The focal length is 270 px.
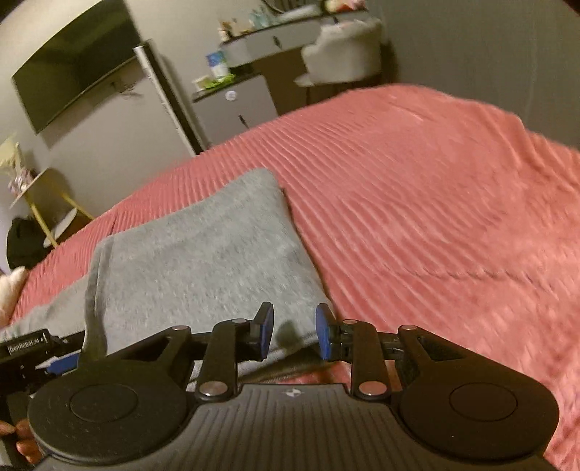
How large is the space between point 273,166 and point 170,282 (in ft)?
0.788

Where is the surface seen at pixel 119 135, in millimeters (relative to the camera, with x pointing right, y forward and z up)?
(-1175, 1421, 758)

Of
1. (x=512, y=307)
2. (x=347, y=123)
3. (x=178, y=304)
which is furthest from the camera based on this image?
(x=347, y=123)

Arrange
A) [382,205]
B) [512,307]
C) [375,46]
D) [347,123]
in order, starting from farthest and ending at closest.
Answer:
[375,46] > [347,123] > [382,205] > [512,307]

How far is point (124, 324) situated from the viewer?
224 millimetres

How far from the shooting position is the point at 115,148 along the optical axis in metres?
1.452

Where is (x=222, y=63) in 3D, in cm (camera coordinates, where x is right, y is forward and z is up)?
(-44.3, 133.6, 113.7)

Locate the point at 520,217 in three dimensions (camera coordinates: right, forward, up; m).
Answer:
(0.230, 0.202, 0.032)

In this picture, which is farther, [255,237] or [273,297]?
[255,237]

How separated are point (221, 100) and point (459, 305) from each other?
4.670 feet

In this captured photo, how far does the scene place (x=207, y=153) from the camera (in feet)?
1.760

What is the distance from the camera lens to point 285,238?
233mm

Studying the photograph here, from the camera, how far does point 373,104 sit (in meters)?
0.470

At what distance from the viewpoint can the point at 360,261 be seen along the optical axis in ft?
0.791

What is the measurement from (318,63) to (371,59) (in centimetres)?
28.6

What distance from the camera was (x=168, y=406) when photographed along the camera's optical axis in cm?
4.4

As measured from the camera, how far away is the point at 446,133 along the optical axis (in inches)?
13.17

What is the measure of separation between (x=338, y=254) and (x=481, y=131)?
31.8cm

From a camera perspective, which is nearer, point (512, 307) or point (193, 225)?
point (512, 307)

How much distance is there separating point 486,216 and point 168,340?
0.278 metres

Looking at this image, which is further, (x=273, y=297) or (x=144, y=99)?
(x=144, y=99)

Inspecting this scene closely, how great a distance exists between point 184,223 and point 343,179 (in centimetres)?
20.3

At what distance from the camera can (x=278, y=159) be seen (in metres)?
0.414
